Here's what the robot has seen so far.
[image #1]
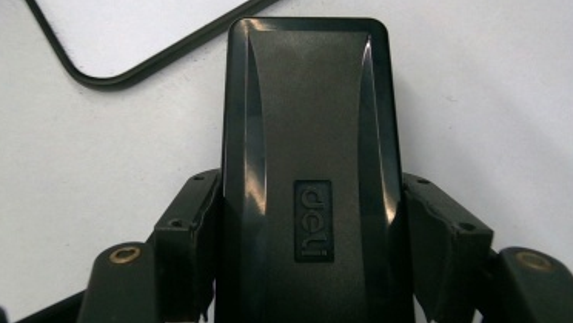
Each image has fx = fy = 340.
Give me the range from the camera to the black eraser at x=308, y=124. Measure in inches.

around 3.2 inches

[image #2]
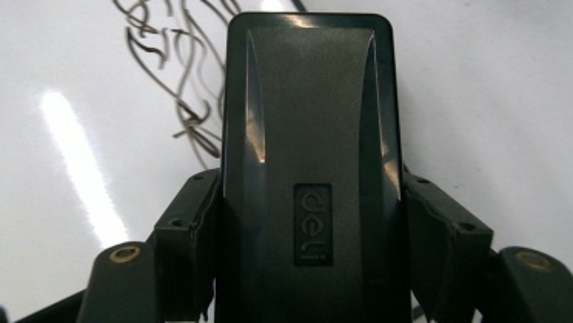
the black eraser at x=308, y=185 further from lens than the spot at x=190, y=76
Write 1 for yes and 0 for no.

0

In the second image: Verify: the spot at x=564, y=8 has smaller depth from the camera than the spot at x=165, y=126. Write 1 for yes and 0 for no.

0

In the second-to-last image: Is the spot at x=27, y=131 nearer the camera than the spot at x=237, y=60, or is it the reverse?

the spot at x=237, y=60

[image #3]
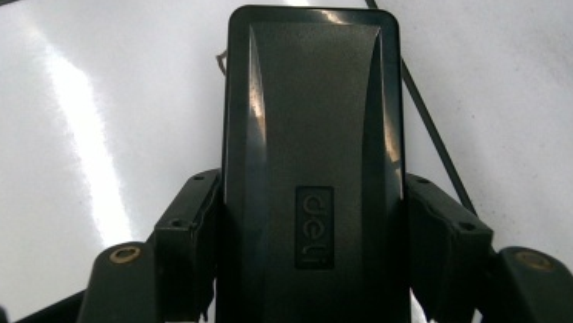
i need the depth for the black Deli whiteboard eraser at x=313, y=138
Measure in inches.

around 3.0 inches

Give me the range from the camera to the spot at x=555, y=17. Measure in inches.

around 5.7 inches

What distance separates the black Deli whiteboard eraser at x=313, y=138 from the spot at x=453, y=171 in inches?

around 2.9 inches

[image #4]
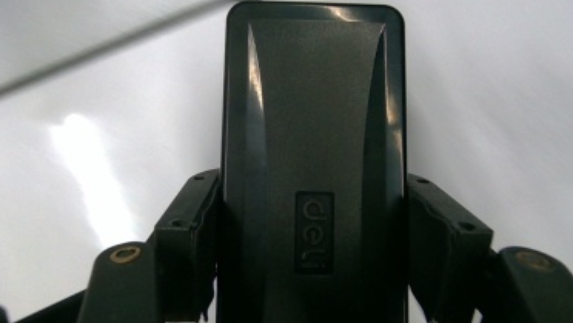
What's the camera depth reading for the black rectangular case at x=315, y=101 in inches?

around 3.1 inches

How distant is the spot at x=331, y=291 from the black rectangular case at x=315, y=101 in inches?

around 1.7 inches

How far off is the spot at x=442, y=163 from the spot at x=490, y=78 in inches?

around 1.8 inches

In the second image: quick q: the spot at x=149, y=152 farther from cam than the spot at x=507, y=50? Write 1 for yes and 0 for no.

0

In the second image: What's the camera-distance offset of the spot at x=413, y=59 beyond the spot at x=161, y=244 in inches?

around 3.0 inches

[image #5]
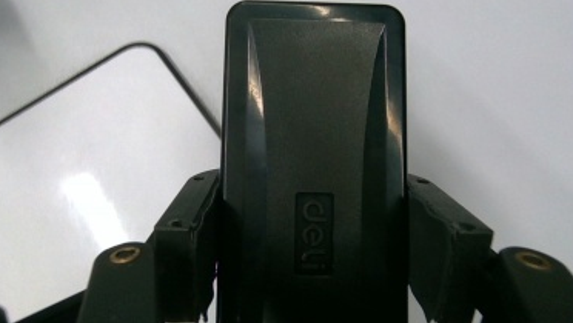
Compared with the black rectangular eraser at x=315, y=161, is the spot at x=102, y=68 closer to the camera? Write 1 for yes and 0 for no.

0

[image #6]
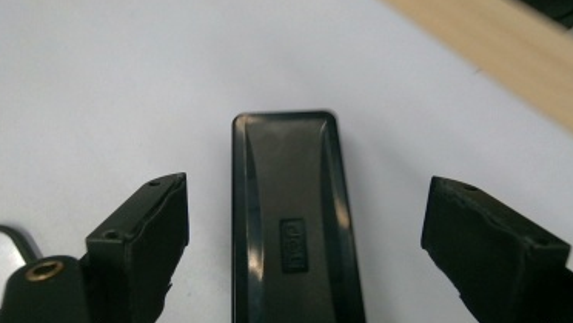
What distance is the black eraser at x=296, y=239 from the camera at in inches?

around 5.2 inches

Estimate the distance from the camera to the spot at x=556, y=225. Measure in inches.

around 6.6 inches

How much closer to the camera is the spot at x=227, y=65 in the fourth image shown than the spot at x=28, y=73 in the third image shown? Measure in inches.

1.4 inches

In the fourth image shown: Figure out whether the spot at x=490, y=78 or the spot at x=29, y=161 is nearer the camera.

the spot at x=29, y=161

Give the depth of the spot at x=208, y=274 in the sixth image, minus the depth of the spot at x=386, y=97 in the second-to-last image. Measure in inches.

2.9 inches

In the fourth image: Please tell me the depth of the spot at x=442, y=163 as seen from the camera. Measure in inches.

around 5.6 inches

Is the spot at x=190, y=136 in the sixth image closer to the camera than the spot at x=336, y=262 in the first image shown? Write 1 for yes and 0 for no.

0

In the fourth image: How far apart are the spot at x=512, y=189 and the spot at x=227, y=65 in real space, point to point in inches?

around 5.2 inches

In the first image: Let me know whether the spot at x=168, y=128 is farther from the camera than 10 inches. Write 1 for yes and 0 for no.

0

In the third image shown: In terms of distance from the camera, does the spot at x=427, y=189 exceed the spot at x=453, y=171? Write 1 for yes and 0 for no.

0

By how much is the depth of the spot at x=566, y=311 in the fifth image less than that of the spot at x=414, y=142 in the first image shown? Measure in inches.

2.8 inches

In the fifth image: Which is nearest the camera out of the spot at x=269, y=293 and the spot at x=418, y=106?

the spot at x=269, y=293

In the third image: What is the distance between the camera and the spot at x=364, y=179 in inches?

around 3.0 inches

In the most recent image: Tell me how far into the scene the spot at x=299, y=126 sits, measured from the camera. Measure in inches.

around 6.0 inches

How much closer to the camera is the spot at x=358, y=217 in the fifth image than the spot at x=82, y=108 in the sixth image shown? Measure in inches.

4.5 inches

